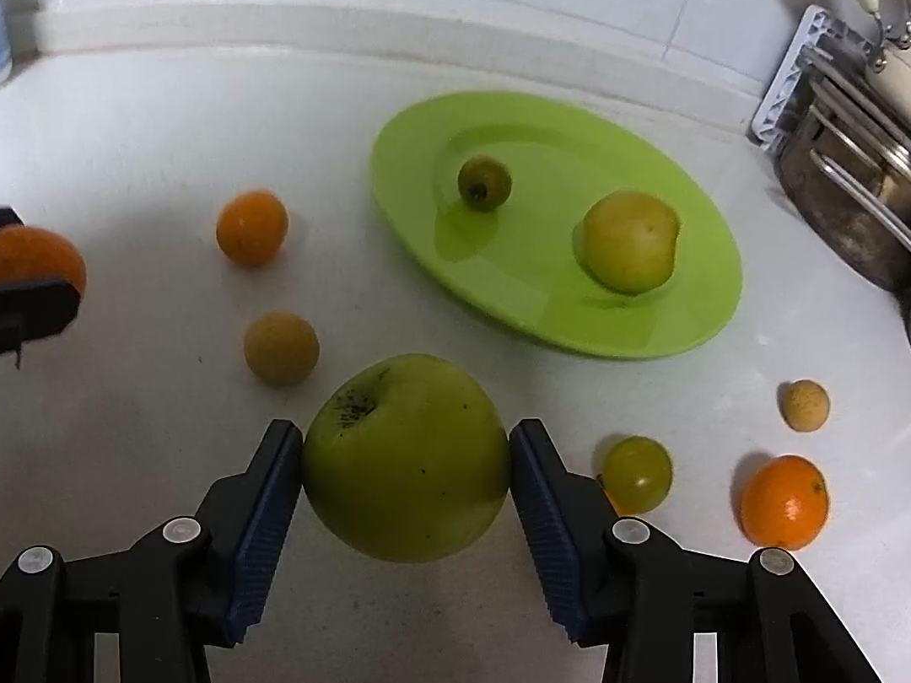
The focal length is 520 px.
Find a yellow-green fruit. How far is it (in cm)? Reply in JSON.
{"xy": [630, 241], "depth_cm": 22.0}
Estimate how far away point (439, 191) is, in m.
0.275
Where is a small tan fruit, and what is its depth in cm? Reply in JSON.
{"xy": [805, 404], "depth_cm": 20.0}
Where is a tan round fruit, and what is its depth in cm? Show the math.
Pixel: (279, 347)
Opposite edges: (243, 349), (320, 349)
Apparent size = 320 - 243 = 77 px
True size ≈ 2.9 cm
Distance = focal length * true size / apparent size = 520 * 2.9 / 77 = 19.6 cm
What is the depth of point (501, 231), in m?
0.266
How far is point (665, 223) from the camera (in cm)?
21.9
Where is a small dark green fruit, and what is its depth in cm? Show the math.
Pixel: (484, 182)
Opposite edges: (484, 156), (484, 212)
Apparent size = 212 - 156 = 56 px
True size ≈ 2.9 cm
Distance = focal length * true size / apparent size = 520 * 2.9 / 56 = 26.9 cm
